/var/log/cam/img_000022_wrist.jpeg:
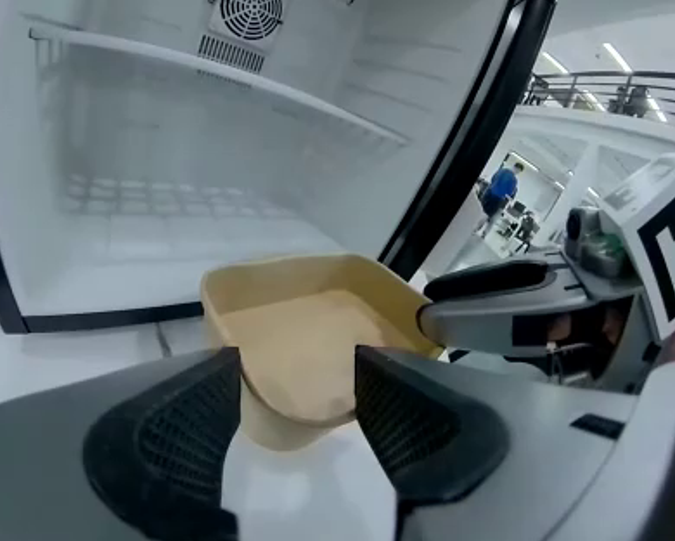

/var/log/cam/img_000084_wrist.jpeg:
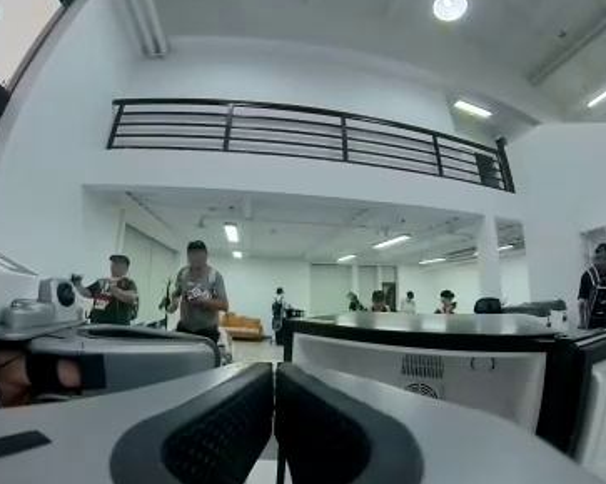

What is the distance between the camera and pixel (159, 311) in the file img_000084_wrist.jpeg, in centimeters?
Looks like 442.1 cm.

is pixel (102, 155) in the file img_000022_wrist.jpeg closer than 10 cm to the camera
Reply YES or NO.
NO.

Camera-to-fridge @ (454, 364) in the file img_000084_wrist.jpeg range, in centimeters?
45.3 cm or so.

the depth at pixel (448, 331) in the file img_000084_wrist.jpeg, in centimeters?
It's about 31.7 cm away.

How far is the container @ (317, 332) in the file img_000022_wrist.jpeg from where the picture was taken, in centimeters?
16.2 cm, roughly.

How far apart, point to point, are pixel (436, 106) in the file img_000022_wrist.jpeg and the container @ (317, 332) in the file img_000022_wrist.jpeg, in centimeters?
Looks like 27.7 cm.

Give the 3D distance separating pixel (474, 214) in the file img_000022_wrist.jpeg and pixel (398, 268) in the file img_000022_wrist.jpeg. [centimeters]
approx 12.6 cm

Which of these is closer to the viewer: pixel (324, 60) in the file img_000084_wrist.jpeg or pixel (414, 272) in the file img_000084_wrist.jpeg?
The closer one is pixel (324, 60) in the file img_000084_wrist.jpeg.

